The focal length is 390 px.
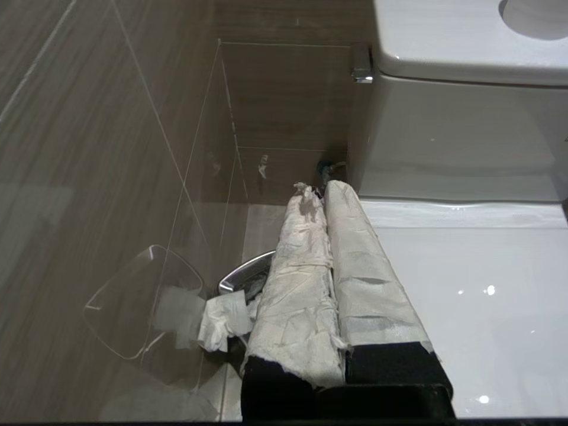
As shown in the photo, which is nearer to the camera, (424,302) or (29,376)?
(29,376)

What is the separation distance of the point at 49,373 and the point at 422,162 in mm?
571

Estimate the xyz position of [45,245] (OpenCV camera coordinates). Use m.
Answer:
(-0.164, 0.023, 0.263)

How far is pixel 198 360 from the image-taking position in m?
0.71

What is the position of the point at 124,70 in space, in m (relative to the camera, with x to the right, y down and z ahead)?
(-0.152, -0.136, 0.367)

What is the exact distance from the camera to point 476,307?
1.953 ft

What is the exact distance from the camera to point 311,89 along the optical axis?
2.817 ft

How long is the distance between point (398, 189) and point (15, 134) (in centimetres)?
60.2

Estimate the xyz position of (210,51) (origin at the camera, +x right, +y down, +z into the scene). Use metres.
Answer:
(-0.133, -0.292, 0.695)

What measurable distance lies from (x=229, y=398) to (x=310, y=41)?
0.84m

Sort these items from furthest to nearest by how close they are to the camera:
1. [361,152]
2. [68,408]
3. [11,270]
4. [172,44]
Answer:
[361,152], [172,44], [68,408], [11,270]

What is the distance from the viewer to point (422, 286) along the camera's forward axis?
0.62 m

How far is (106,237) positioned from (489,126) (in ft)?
1.72

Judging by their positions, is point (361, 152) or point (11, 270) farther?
point (361, 152)

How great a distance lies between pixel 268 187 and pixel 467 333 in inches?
28.82

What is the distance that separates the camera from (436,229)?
66.4 centimetres

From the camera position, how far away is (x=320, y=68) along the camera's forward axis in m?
0.81

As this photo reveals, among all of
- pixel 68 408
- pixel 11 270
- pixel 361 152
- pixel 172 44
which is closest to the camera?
pixel 11 270

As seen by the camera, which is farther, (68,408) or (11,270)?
(68,408)

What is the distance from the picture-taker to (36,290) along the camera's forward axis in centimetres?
25.6

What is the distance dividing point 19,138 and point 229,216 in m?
0.73

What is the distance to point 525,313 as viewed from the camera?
0.59 meters

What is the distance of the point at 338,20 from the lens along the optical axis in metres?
0.71
